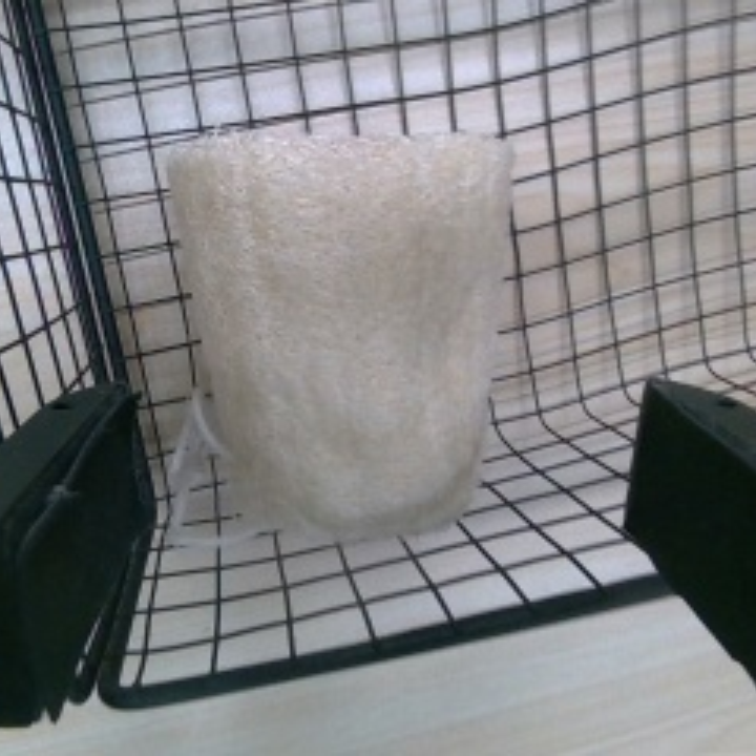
Out of the sponge and the basket, which is closer in? Tell me briefly.
The sponge, I think.
What's the sponge's width (mm)? No need to be exact. Tell me briefly.
Looks like 55 millimetres.
